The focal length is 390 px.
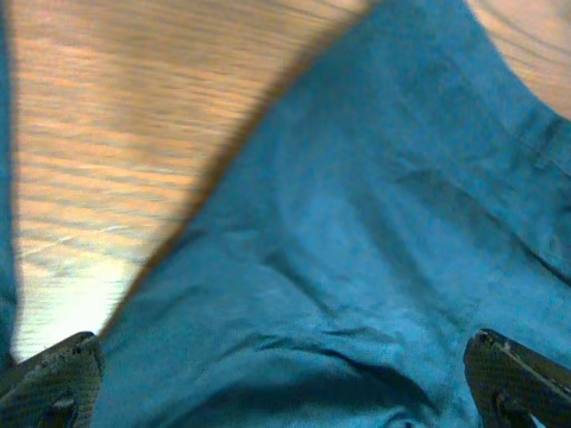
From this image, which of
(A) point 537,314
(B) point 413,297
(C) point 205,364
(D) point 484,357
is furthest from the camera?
(A) point 537,314

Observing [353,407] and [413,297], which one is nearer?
[353,407]

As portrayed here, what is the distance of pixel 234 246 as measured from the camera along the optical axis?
10.33 inches

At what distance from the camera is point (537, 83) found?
339 mm

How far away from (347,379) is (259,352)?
73mm

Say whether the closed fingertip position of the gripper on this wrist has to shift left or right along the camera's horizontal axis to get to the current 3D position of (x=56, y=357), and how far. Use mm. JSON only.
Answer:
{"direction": "left", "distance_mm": 45}

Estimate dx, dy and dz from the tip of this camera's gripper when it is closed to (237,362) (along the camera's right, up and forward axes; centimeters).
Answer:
(-3.3, -6.9, 17.3)

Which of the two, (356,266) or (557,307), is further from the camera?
(557,307)

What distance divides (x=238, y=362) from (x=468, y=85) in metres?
0.28

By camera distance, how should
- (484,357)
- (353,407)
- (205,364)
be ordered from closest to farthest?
1. (484,357)
2. (205,364)
3. (353,407)

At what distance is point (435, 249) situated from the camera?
1.015ft

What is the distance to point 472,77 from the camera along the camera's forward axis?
0.31 metres

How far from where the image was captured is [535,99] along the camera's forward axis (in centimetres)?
33.7

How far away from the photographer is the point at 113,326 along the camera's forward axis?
24.4 centimetres

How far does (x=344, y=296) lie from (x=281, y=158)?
112mm

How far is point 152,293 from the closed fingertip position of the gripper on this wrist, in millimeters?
176

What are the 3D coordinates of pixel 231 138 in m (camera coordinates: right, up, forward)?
(-0.037, 0.051, 0.263)

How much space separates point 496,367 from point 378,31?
0.27m

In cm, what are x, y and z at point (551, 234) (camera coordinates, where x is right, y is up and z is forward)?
(24.1, -1.9, 34.6)

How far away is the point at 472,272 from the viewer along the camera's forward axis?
0.32 m

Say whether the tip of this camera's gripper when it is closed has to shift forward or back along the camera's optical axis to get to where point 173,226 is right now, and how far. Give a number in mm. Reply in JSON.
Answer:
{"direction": "forward", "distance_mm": 160}

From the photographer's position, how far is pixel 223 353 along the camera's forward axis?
263 mm

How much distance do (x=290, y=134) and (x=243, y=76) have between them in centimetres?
5.1

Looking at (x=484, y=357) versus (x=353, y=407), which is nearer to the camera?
(x=484, y=357)

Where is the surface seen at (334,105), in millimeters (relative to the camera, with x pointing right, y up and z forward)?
(36, 78, 279)

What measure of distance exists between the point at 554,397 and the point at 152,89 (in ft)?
0.82

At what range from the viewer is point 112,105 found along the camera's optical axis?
240 millimetres
